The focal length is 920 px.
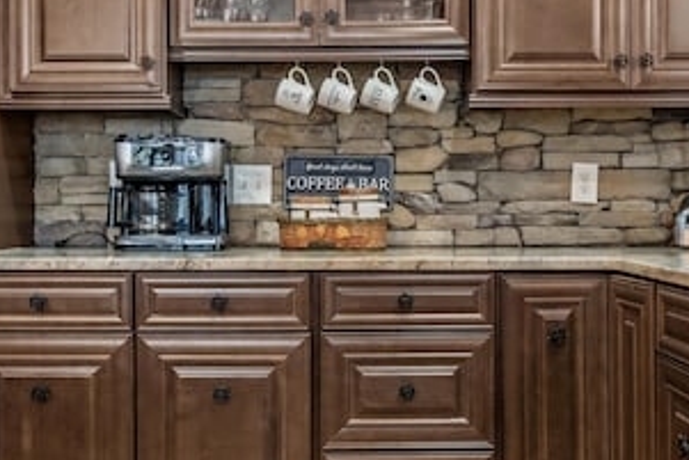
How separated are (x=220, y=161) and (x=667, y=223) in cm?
149

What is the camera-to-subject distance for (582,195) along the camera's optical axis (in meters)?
3.07

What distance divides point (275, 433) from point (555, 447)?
740mm

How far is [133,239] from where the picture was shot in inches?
109

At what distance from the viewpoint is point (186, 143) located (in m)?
2.75

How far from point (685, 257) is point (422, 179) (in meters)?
0.93

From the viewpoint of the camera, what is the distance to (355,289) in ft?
8.02

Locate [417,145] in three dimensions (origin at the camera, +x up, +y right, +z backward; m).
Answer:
(0.28, 0.24, -3.07)

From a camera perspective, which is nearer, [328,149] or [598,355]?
[598,355]

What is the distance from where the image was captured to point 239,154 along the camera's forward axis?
306 centimetres

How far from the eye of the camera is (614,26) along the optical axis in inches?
107

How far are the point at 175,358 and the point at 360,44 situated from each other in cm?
107

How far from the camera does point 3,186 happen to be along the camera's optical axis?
9.17ft

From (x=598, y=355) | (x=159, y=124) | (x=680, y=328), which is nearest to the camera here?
(x=680, y=328)

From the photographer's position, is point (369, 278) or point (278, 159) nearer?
point (369, 278)

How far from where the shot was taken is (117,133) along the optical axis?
305 centimetres

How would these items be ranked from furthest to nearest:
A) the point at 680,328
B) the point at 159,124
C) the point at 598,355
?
the point at 159,124 > the point at 598,355 > the point at 680,328

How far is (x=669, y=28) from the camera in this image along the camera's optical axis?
2707mm

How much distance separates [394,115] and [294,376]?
3.38ft

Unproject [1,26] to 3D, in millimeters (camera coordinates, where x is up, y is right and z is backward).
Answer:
(605, -1019, -2711)

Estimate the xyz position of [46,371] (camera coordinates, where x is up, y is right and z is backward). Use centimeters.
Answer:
(-37, -78, -243)

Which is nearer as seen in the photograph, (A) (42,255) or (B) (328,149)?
(A) (42,255)

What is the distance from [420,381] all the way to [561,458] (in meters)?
0.43
